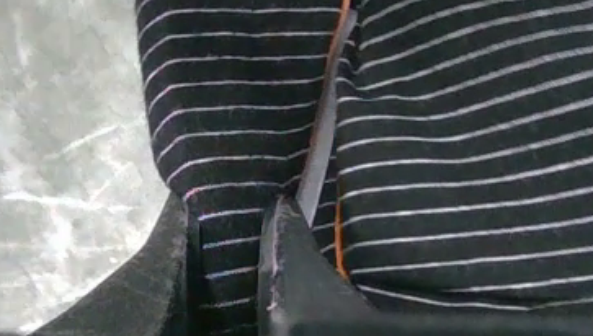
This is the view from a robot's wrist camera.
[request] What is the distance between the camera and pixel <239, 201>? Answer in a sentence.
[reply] Its depth is about 14.4 centimeters.
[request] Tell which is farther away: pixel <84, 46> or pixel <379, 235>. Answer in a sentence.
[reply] Pixel <84, 46> lies farther out.
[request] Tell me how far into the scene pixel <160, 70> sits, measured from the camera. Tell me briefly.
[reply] 15.1 centimeters or so.
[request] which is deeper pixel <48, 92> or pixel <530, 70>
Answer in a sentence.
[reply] Pixel <48, 92>, it's more distant.
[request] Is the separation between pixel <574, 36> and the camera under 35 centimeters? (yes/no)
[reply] Yes
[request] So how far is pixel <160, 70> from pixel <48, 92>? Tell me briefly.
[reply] Somewhere around 8.3 centimeters.
